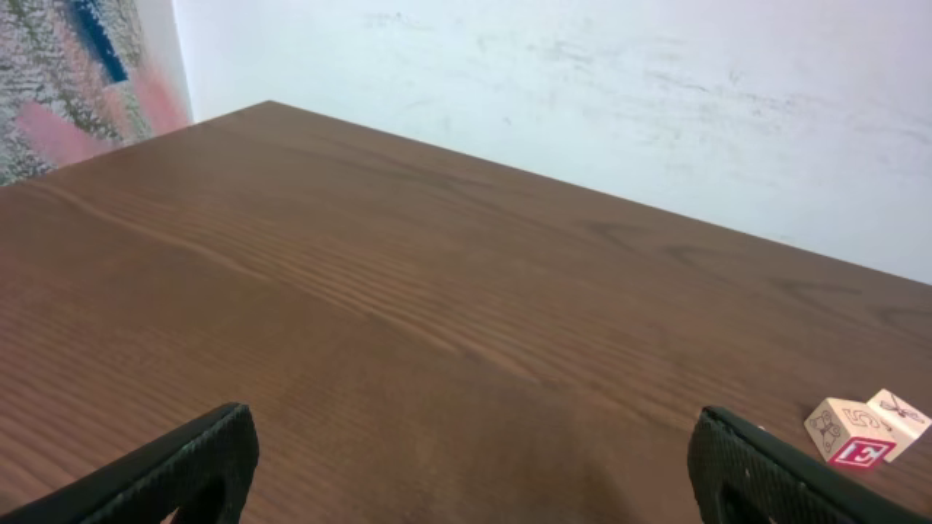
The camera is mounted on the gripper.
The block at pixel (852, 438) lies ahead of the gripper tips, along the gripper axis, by 143 millimetres.
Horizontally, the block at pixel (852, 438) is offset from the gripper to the right.
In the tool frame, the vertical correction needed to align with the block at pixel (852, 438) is 154 millimetres down.
